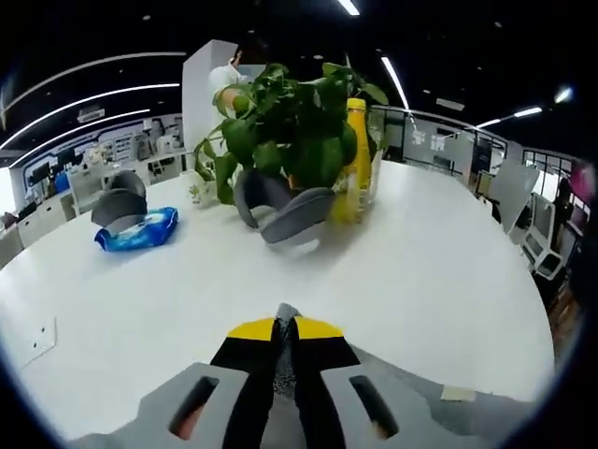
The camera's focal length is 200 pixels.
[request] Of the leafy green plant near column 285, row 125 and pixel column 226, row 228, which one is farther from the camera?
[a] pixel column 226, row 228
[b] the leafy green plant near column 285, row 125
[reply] a
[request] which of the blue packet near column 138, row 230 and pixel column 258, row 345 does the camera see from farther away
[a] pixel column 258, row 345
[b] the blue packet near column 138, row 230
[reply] b
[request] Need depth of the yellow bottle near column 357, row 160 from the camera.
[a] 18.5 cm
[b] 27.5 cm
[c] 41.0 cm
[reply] b
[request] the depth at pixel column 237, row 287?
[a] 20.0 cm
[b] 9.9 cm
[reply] a
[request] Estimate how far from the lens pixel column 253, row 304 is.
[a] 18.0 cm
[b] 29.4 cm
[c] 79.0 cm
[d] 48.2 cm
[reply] a
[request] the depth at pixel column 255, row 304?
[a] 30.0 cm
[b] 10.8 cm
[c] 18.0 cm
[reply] c
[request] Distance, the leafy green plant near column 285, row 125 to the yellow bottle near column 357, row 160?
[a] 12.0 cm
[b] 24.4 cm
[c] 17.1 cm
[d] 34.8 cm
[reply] a
